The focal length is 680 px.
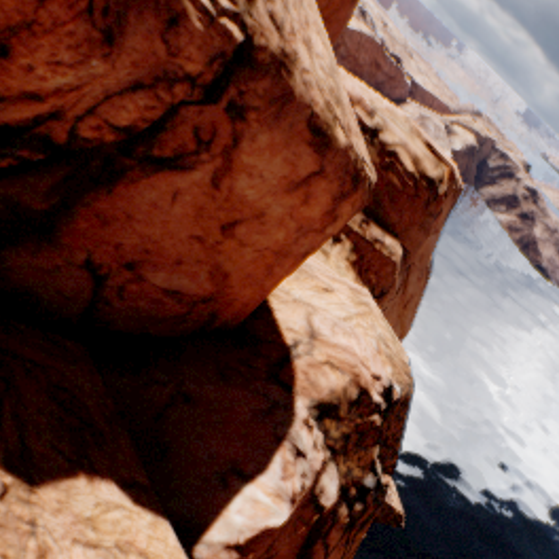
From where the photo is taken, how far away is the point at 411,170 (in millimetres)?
42328

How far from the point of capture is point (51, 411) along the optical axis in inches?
616

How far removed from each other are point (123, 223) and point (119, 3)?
6.02 meters

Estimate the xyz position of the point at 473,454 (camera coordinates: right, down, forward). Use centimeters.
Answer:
(1812, 1637, 5995)

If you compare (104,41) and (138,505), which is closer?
(104,41)

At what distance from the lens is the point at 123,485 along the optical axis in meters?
16.5

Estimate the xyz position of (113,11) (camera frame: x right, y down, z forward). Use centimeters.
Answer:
(-302, -500, 1538)

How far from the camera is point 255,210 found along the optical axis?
2132 centimetres

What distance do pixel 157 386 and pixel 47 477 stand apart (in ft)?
24.8

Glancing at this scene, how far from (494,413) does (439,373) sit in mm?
7978

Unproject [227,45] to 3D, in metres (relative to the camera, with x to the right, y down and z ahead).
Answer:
(-0.98, -5.17, 17.47)

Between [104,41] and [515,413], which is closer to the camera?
[104,41]

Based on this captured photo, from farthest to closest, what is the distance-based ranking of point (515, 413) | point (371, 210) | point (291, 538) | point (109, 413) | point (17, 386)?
point (515, 413) → point (371, 210) → point (291, 538) → point (109, 413) → point (17, 386)

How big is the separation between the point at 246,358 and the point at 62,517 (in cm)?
1102

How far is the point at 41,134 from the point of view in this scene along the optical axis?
1602 cm

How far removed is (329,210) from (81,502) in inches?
485

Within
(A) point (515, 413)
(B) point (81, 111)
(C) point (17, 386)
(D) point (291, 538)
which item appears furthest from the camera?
(A) point (515, 413)

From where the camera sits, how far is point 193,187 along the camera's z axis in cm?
1993

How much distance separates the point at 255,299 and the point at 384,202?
1940cm

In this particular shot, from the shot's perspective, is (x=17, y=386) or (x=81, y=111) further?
(x=81, y=111)

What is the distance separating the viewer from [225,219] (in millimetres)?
21003

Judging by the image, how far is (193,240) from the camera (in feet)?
69.1

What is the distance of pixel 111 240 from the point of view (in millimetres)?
20071
